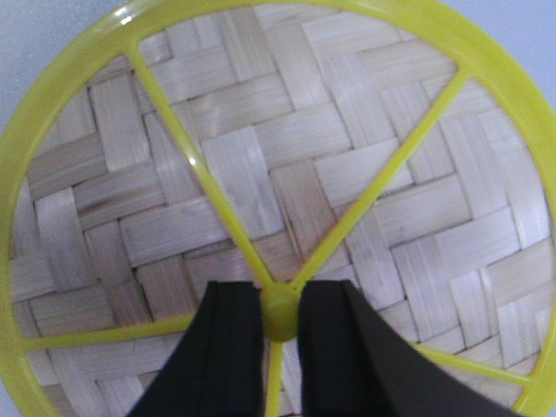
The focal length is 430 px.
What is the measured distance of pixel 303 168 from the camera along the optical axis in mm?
135

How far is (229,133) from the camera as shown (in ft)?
0.450

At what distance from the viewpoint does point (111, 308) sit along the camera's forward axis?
14.2cm

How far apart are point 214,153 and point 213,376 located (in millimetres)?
75

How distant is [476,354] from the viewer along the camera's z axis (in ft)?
0.485

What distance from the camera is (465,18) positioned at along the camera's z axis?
14.6 centimetres

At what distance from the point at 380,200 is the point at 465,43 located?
6.1 cm

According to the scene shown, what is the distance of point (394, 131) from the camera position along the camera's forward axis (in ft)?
0.455

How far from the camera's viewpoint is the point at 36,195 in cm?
14.9

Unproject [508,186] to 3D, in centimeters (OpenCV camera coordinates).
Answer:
(7.8, -0.4, 14.5)

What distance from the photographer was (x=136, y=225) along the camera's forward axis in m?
0.139

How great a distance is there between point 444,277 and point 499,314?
0.027 meters

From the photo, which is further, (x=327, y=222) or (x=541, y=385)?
(x=541, y=385)

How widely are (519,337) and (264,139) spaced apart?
4.46 inches

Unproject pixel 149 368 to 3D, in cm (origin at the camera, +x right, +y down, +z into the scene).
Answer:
(-4.2, 5.7, 14.3)

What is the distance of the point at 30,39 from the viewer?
166 mm

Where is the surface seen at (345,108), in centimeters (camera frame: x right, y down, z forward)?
(2.3, -2.9, 13.8)

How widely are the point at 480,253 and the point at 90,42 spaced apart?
149mm

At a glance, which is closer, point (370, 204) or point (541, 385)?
point (370, 204)

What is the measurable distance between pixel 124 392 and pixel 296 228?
0.270ft

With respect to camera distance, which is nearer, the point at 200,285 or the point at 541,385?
the point at 200,285
